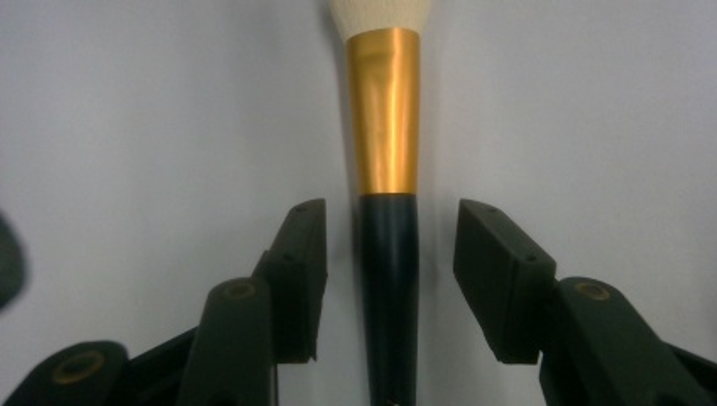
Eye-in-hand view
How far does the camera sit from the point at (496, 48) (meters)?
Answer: 0.115
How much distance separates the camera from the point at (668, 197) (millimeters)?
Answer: 110
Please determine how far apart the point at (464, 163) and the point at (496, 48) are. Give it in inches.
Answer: 1.5
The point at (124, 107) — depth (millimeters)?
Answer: 116
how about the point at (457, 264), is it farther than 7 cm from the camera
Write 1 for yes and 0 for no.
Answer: 1
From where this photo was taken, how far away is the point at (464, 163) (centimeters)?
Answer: 11.2
